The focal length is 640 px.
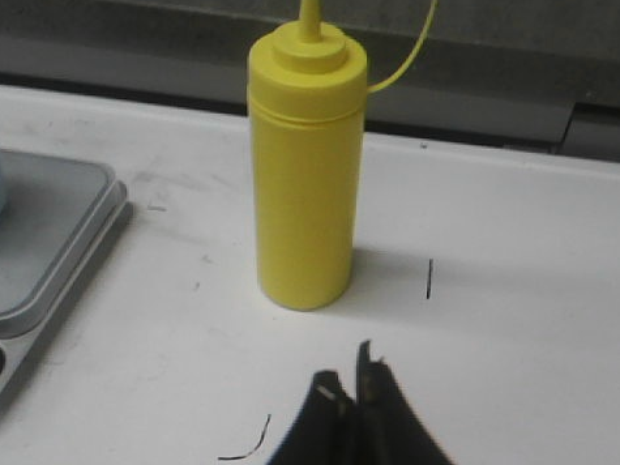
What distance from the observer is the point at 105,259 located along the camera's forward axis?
0.449 meters

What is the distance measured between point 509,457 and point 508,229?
0.624 feet

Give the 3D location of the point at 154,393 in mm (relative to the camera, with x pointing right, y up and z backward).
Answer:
(-88, -92, -370)

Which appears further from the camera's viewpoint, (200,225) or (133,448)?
(200,225)

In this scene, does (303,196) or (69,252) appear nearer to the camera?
(303,196)

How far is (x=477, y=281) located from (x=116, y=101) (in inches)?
14.17

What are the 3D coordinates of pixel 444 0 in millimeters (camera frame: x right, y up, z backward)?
(114, 195, -543)

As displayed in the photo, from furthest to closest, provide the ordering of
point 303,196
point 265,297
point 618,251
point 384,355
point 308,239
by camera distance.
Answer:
1. point 618,251
2. point 265,297
3. point 384,355
4. point 308,239
5. point 303,196

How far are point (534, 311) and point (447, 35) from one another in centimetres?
22.3

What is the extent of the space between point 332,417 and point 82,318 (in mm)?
351

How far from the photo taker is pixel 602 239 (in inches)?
18.61

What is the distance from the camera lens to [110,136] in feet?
1.820

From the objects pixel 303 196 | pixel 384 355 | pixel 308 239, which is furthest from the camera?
pixel 384 355

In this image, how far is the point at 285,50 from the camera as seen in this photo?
313 millimetres

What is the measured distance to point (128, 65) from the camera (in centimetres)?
57.6

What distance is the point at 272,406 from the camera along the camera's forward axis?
0.364 metres

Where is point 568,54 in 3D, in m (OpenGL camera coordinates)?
(0.196, 0.135, -0.484)

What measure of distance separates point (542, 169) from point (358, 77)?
0.915ft

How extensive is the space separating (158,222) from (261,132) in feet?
0.592

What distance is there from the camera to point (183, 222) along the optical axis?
1.572 ft

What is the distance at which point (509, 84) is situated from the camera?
508 millimetres

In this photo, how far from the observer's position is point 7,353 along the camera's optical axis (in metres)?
0.366

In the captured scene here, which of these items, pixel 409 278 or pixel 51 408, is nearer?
pixel 51 408
